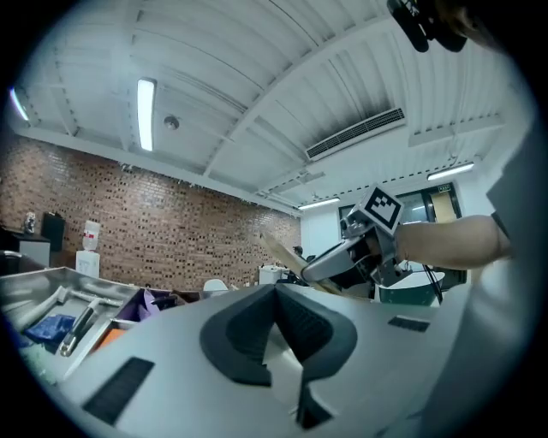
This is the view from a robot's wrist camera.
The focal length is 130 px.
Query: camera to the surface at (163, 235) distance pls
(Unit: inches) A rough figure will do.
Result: 105 in
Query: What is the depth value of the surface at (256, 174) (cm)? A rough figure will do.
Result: 403 cm
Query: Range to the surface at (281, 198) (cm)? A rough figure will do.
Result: 550 cm
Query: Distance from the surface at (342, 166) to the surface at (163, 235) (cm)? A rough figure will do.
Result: 529 cm
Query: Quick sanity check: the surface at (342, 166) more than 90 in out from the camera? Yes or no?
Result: Yes
